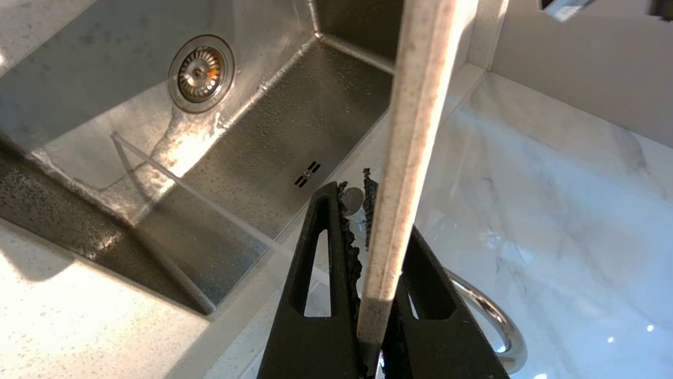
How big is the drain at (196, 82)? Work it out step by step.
Real size ≈ 11.3 cm
Endpoints: (183, 109), (219, 38)
Apparent size = √((219 - 183)² + (109 - 38)²) = 80 px
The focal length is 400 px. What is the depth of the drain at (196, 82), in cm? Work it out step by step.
Depth = focal length × real size / apparent size = 400 × 11.3 / 80 = 56.5 cm
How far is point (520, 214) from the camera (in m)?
0.642
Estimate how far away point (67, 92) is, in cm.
44.0
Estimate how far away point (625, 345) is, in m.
0.541
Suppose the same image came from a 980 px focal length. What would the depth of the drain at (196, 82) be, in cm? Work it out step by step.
Depth = focal length × real size / apparent size = 980 × 11.3 / 80 = 138.4 cm
